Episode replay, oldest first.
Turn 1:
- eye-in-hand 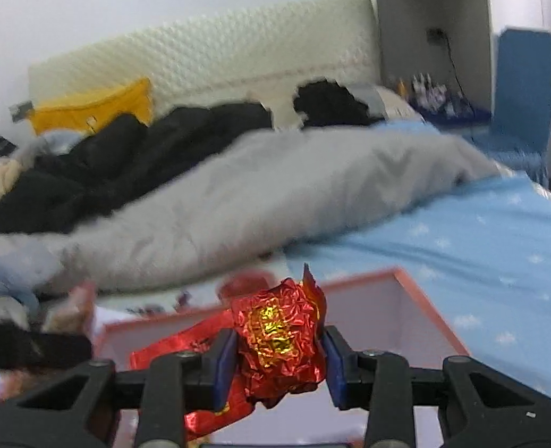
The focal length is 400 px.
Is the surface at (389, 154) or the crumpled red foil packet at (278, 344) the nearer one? the crumpled red foil packet at (278, 344)
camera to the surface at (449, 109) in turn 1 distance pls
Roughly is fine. 174 cm
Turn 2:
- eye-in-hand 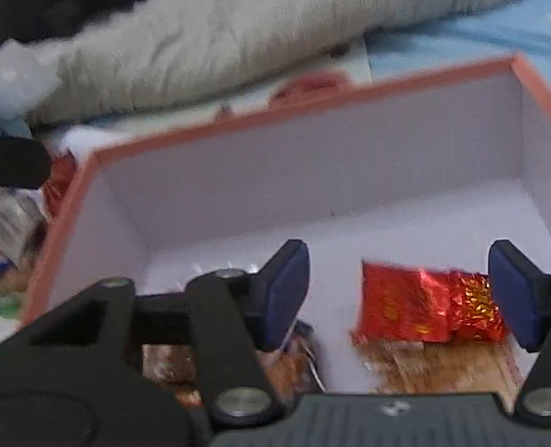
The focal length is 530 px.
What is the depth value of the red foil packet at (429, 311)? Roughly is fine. 32 cm
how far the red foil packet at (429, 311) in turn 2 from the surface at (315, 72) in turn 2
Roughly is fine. 35 cm
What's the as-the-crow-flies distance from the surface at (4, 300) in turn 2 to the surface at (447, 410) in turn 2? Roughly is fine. 50 cm
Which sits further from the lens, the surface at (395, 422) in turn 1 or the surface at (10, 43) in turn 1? the surface at (10, 43) in turn 1
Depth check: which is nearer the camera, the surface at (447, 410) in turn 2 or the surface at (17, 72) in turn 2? the surface at (447, 410) in turn 2
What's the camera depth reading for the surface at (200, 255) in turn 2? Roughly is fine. 44 cm
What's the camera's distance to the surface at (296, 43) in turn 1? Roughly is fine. 178 cm
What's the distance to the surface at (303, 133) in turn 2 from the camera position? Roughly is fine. 37 cm
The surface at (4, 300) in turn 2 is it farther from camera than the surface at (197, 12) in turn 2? no
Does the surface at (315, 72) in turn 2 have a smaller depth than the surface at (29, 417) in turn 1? no
